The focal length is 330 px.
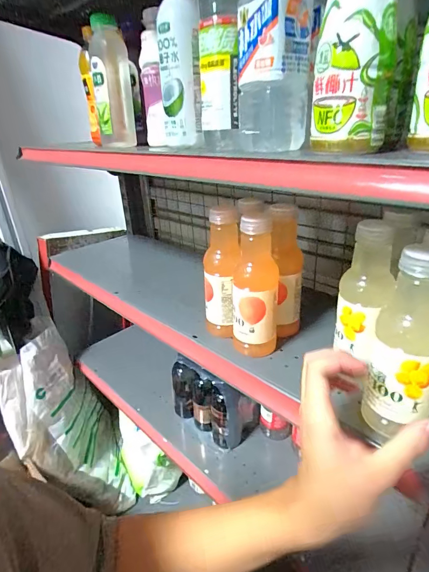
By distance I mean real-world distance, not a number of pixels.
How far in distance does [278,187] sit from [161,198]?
0.780m

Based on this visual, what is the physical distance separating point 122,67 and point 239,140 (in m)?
0.342

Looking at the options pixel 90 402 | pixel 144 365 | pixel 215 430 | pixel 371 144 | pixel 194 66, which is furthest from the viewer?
pixel 90 402

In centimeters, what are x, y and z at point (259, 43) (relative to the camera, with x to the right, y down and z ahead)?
(4.5, -24.1, 32.3)

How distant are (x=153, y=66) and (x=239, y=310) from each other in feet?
1.310

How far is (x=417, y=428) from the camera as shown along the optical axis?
0.888 ft

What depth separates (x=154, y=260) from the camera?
0.908 m

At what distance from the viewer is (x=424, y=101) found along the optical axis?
26.3 cm

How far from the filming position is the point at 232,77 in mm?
392

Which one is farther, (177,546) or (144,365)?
(144,365)

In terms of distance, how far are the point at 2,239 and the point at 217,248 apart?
76.8 centimetres

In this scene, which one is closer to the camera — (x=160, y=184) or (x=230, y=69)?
(x=230, y=69)

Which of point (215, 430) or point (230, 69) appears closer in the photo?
point (230, 69)

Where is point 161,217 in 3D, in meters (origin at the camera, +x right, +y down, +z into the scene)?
(-0.172, -0.224, 1.080)

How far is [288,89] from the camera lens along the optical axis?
1.132 ft

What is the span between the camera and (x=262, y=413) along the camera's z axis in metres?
0.727

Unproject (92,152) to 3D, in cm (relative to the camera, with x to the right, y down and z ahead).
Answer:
(-20.5, -22.6, 55.3)

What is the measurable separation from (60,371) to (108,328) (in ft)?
0.863

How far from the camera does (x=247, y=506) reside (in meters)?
0.323

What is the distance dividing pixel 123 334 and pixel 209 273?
2.248ft

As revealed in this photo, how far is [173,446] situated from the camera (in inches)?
29.47

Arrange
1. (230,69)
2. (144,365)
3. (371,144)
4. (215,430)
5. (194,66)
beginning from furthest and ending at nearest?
(144,365) > (215,430) > (194,66) > (230,69) > (371,144)

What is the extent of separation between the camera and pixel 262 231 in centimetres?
41.4
